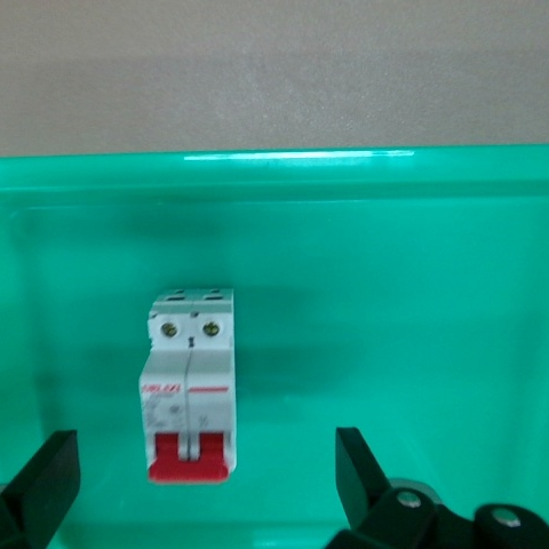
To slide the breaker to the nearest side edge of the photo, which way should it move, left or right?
left
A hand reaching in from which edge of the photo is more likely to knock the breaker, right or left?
left
